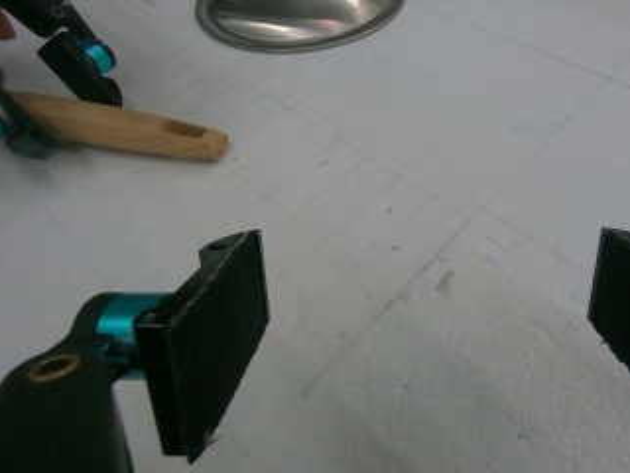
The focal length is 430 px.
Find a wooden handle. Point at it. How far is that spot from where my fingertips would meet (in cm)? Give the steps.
Where the fingertips would meet: pixel (416, 269), depth ≈ 11.2 cm
Wooden handle: pixel (89, 123), depth ≈ 19.9 cm
Ahead = object depth − fingertip depth = 19.9 − 11.2 = 8.7 cm
Right of the fingertips ≈ -14.6 cm
Down from the fingertips ≈ -6.2 cm
Distance = √(ahead² + right² + down²) = √(8.7² + (-14.6)² + (-6.2)²) = 18.1 cm
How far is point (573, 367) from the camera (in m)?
0.147
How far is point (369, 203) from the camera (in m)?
0.190
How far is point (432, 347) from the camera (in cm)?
15.1
